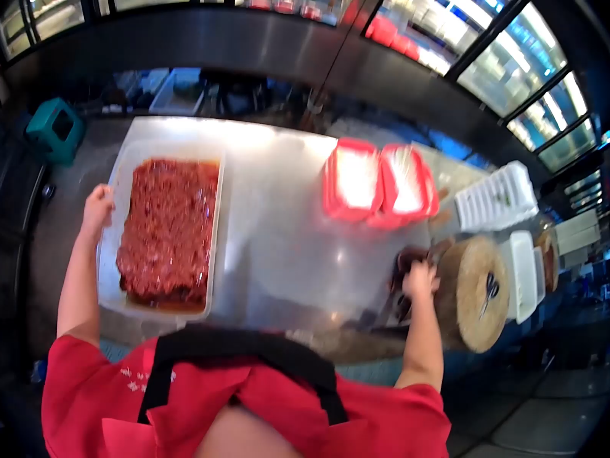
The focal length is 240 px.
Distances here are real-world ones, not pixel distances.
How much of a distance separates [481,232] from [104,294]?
132.5 centimetres

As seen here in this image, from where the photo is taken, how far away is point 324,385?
215 millimetres

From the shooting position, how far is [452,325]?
2.012ft

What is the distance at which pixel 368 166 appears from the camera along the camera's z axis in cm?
59.9

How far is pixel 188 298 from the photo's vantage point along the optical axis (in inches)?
17.11

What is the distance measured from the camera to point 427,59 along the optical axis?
3.644 feet

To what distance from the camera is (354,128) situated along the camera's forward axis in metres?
1.73

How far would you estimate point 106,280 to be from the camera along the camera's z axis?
0.34 meters

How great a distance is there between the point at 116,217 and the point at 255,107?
1.15m

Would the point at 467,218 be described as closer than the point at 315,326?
No

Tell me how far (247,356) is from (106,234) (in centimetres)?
38.7

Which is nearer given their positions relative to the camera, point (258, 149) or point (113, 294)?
point (113, 294)

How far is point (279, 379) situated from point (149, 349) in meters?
0.16

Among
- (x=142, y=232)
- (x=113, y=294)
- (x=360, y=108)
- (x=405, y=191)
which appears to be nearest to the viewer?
(x=113, y=294)

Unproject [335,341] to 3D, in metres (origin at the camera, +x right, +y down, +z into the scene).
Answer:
(0.198, 0.704, 1.343)

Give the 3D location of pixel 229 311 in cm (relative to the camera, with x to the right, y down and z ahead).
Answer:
(-16.5, 18.4, 47.8)

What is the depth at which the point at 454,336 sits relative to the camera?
2.045 ft

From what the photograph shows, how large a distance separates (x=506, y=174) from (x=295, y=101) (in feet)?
3.91

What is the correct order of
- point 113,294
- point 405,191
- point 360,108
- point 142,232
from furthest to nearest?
point 360,108, point 405,191, point 142,232, point 113,294

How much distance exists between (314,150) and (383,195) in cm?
25.7

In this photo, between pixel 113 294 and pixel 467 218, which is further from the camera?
pixel 467 218

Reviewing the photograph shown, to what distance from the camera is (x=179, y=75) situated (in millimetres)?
1428

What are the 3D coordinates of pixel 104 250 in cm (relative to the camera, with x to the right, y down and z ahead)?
(-40.0, 4.6, 34.1)
